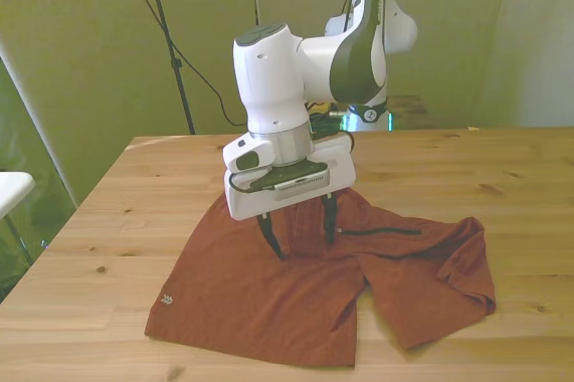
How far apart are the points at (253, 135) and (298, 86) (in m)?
0.090
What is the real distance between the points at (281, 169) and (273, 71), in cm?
14.0
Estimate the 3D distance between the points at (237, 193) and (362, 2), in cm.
32.7
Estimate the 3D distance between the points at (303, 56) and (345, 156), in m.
0.158
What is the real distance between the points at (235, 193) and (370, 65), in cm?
25.5
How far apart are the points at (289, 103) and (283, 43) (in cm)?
7.5
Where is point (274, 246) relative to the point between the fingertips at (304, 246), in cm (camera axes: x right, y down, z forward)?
-4.6, -0.7, -3.1
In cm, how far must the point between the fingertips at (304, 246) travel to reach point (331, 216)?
7.1
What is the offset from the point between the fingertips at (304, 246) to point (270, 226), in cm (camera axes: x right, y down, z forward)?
-5.0, -4.1, -4.5
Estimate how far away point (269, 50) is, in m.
0.484
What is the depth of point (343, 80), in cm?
52.3
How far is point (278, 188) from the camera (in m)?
0.577
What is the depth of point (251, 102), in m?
0.511
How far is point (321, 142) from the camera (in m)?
0.588
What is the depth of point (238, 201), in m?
0.564
